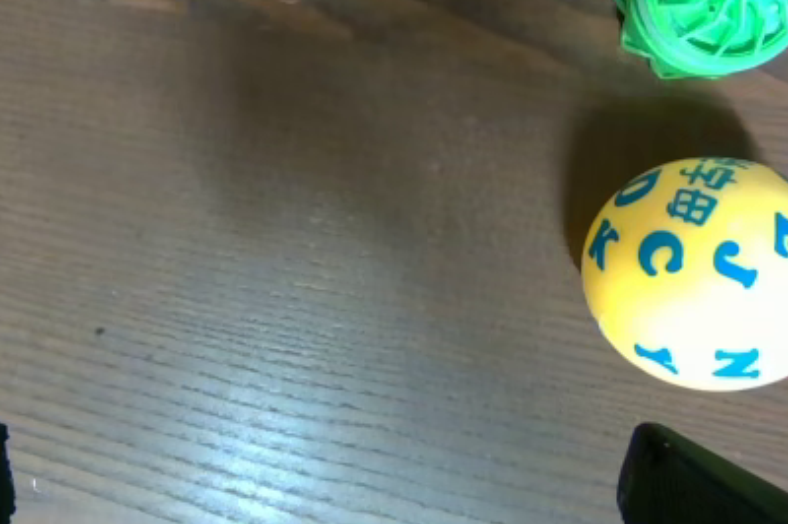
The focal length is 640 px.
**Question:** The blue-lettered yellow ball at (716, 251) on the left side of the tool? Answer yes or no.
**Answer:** No

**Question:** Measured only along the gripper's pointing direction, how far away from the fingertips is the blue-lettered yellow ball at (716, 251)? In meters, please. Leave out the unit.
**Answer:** 0.069

